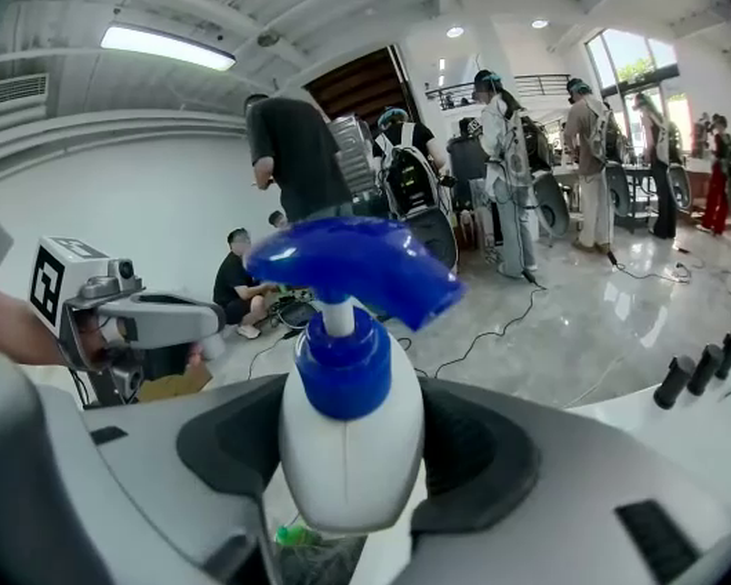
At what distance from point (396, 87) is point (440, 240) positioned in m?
2.80

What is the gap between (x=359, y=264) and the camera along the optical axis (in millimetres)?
60

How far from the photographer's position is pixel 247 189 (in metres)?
2.88

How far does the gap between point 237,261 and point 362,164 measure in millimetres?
1935

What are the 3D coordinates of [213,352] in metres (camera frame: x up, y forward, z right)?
(-0.595, 1.704, -1.444)

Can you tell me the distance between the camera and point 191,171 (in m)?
1.98

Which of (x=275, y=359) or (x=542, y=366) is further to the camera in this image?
(x=275, y=359)

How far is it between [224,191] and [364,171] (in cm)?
205.7

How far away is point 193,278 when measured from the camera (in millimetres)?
2074

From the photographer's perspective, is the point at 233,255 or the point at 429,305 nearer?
the point at 429,305

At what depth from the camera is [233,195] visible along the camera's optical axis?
8.639ft

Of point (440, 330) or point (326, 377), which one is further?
point (440, 330)

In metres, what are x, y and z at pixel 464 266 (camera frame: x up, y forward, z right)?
(0.245, 1.973, 0.984)

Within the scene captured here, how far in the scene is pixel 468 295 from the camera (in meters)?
1.55

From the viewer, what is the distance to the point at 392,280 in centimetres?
6.2

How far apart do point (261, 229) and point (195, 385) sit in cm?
255.5

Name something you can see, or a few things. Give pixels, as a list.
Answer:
- bottle (341, 462)

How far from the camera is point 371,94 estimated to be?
237.0 cm
